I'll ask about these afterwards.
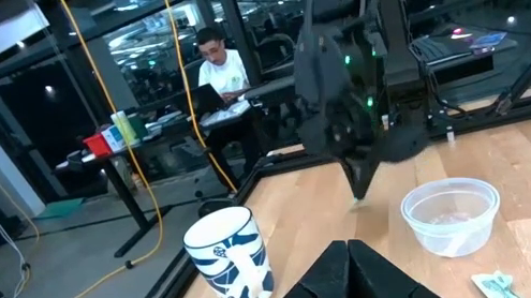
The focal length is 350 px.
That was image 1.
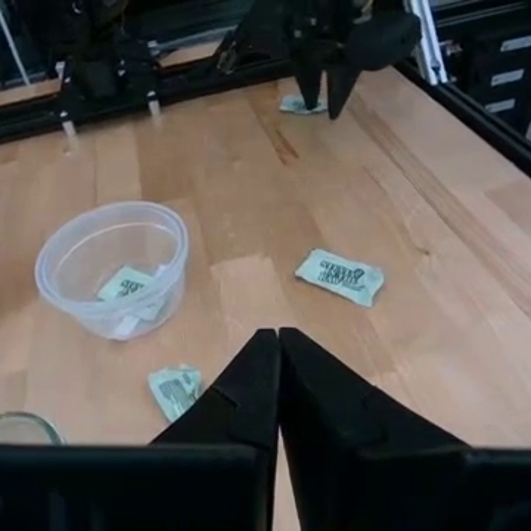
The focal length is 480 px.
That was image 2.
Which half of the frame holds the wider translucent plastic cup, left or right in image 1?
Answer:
right
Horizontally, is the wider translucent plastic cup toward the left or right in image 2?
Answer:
left
